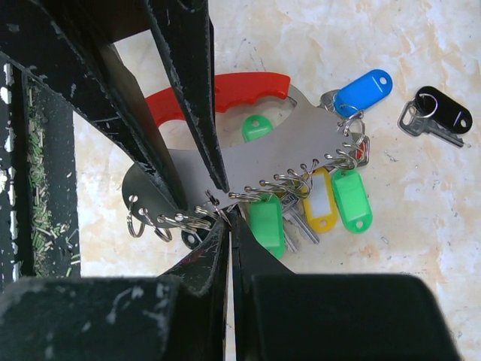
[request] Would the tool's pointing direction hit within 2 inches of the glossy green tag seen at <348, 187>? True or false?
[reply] False
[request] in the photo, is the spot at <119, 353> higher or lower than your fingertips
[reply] In the photo, the spot at <119, 353> appears lower than the fingertips.
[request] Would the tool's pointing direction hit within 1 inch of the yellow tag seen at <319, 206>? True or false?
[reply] False
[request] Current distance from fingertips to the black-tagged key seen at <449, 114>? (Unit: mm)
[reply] 188 millimetres away.
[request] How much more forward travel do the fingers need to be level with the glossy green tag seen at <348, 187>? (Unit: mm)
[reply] I'd say 52 millimetres.
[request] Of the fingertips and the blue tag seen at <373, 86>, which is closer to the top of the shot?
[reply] The blue tag seen at <373, 86> is closer to the top edge than the fingertips.
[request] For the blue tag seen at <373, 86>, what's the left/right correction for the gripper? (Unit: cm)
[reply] Probably 10.0 centimetres to the right.
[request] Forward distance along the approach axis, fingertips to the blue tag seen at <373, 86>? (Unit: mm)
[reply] Roughly 109 millimetres ahead of the tips.
